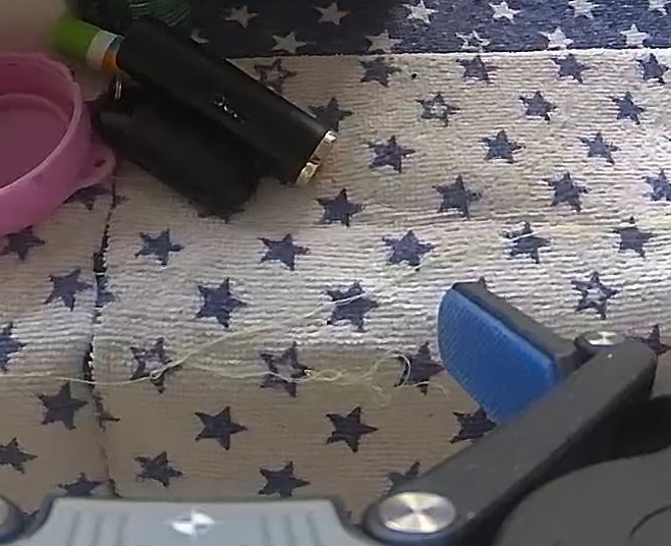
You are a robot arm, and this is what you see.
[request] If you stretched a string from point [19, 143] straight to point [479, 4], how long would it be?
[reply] 20.5cm
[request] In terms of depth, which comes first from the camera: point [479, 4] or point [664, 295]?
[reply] Point [664, 295]
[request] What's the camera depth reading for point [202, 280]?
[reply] 22.5cm
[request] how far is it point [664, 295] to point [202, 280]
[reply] 14.5cm
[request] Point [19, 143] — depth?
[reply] 24.7cm
